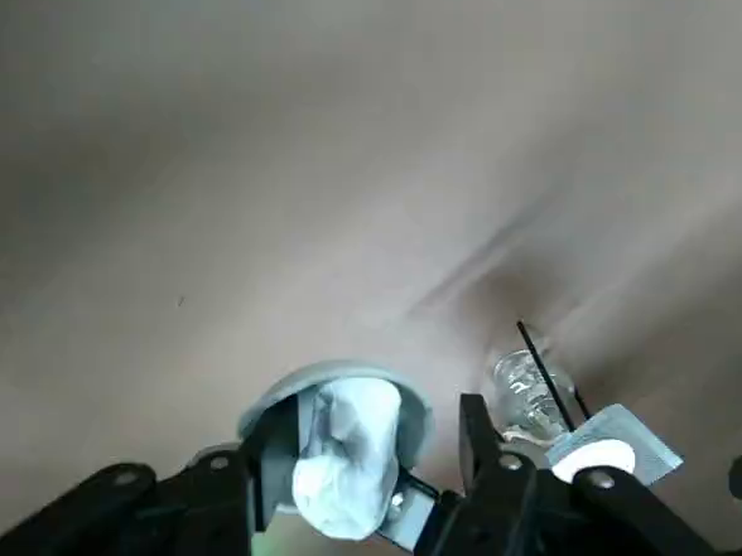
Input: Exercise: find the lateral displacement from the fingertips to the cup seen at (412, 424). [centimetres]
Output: right by 1.1cm
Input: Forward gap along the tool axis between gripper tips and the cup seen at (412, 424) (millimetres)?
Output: 17mm
